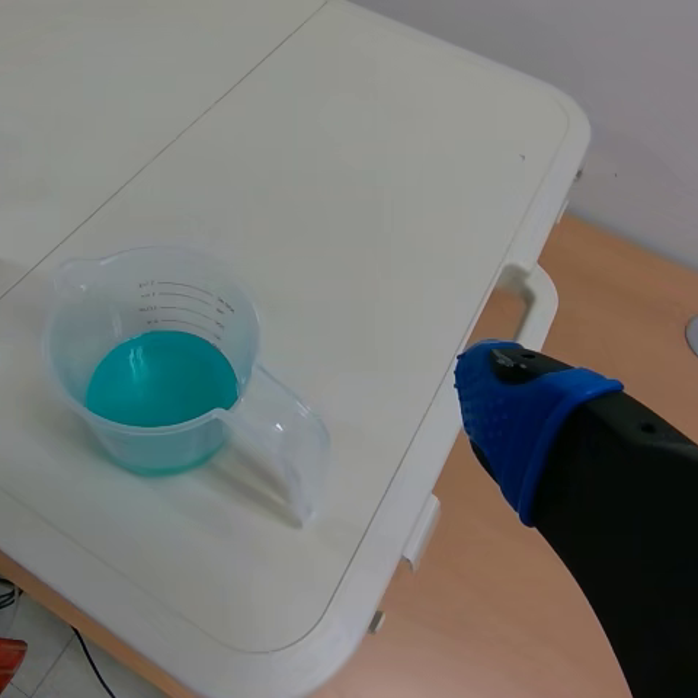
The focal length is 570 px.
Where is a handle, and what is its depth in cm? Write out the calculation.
Location: (532, 284)
Edges: (521, 268), (543, 339)
Span in pixels = √((543 − 521)² + (339 − 268)²) = 74 px
Real span ≈ 5.6 cm
Distance from the camera = focal length × real span / span in pixels = 570 × 5.6 / 74 = 43.1 cm
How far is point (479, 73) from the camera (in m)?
0.527
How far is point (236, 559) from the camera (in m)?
0.292
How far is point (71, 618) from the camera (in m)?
0.278
